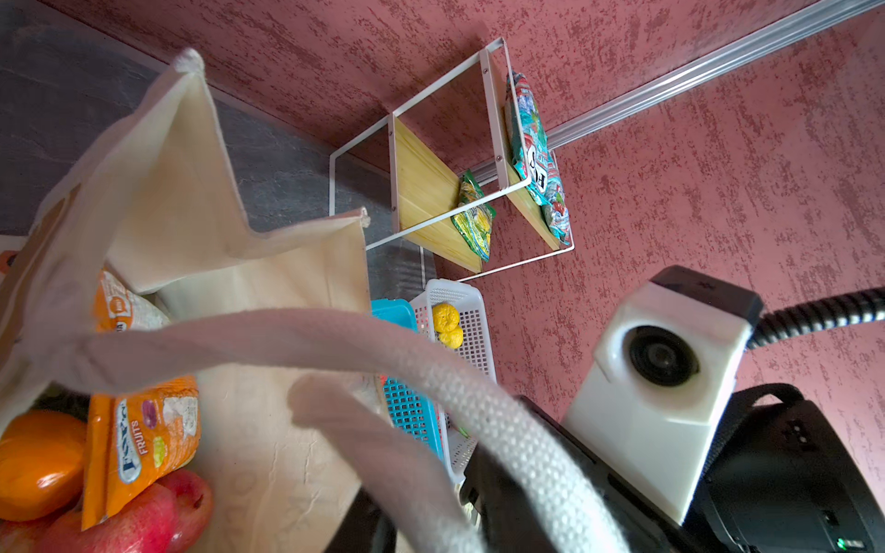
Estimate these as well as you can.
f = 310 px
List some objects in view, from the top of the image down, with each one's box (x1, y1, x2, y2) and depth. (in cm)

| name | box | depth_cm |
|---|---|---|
| teal snack bag | [507, 72, 571, 246] | 45.8 |
| green yellow snack bag | [451, 170, 496, 262] | 64.1 |
| orange snack bag | [82, 271, 201, 530] | 18.9 |
| white plastic basket | [410, 279, 496, 484] | 78.6 |
| yellow fruit | [432, 303, 460, 333] | 72.2 |
| yellow fruit | [438, 326, 464, 349] | 73.7 |
| red apple | [157, 469, 213, 553] | 24.9 |

